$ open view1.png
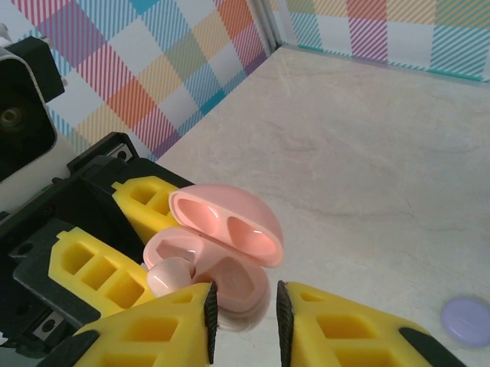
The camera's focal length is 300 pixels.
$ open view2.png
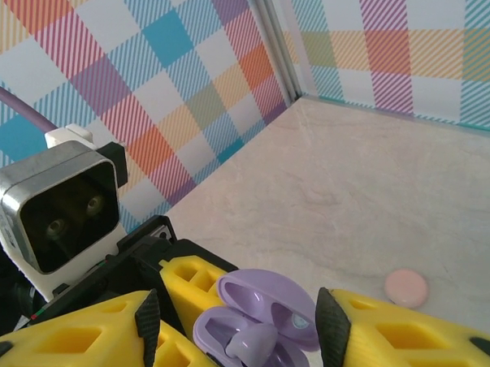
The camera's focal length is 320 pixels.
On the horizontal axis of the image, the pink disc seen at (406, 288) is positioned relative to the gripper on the right.
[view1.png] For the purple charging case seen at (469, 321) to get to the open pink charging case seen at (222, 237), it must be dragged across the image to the left.
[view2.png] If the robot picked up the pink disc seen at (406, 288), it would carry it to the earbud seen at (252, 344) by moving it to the left in the frame.
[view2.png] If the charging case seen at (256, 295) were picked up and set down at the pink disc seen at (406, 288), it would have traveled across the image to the right.
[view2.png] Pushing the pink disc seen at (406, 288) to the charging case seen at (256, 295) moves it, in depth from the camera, closer
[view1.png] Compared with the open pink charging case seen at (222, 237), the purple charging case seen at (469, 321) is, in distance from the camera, farther.
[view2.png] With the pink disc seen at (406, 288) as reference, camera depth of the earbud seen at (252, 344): closer.
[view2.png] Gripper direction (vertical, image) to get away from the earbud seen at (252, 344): up.
